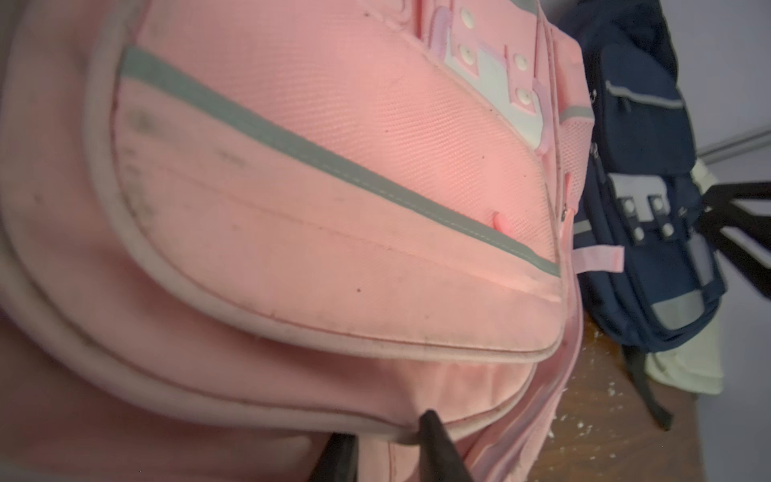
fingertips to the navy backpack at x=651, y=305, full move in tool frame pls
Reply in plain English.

Go 0.283 m to the right, 0.093 m down and 0.164 m forward.

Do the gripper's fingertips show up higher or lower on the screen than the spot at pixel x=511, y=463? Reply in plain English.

The gripper's fingertips are higher in the image.

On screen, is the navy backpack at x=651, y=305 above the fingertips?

Yes.

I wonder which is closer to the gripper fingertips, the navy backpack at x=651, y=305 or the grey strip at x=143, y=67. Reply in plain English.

That's the grey strip.

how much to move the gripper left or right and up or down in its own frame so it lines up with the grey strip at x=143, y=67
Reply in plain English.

Aligning the claw with the grey strip at x=143, y=67 in the gripper frame takes 0.061 m to the left and 0.095 m up.

